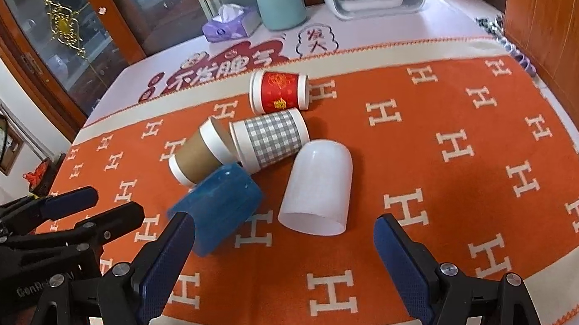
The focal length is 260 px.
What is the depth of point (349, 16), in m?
0.552
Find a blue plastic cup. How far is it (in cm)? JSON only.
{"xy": [228, 196], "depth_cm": 27.3}
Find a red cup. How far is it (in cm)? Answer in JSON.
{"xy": [274, 91], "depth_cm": 36.1}
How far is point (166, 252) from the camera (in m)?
0.084
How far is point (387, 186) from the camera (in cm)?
28.0
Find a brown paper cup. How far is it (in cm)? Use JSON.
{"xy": [209, 147], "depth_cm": 31.5}
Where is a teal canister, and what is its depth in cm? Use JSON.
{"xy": [281, 3], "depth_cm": 54.4}
